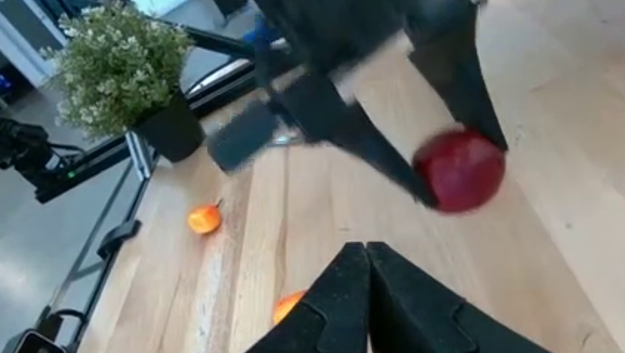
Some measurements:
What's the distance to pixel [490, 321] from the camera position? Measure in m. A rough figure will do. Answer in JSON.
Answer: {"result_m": 0.07}
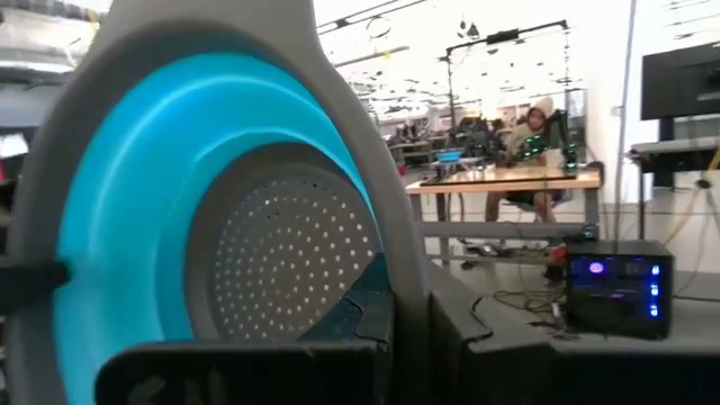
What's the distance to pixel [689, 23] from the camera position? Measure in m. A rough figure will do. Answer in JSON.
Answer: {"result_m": 2.61}
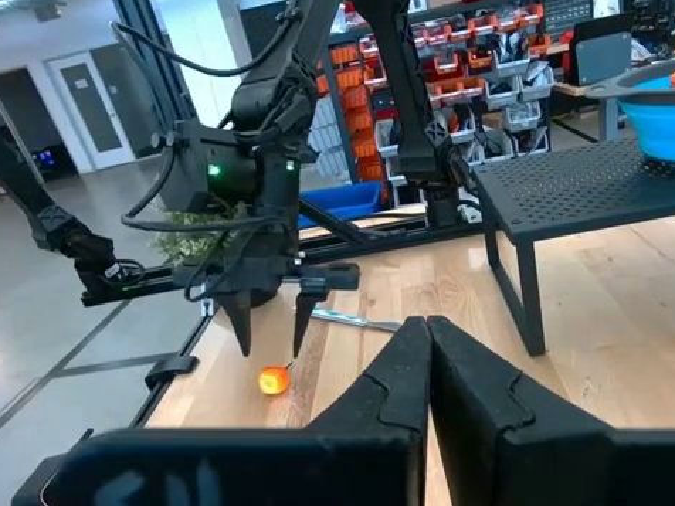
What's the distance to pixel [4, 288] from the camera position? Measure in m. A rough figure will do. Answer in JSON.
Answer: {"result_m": 3.81}
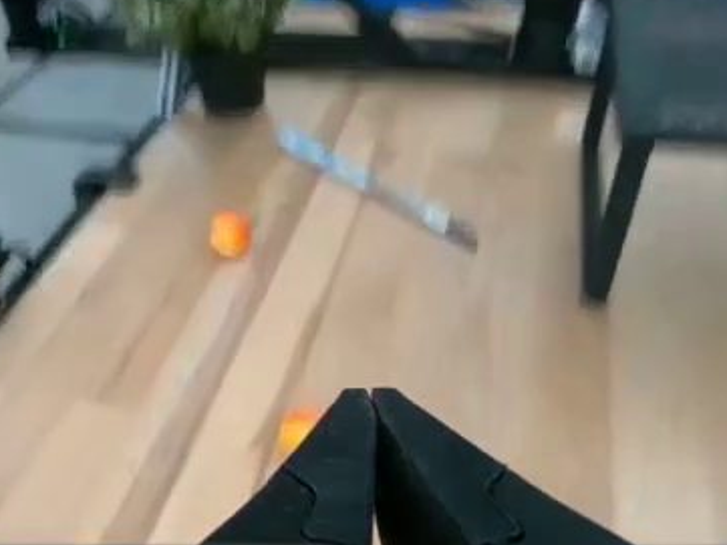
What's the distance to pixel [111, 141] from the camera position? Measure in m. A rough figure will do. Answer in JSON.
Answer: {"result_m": 2.20}
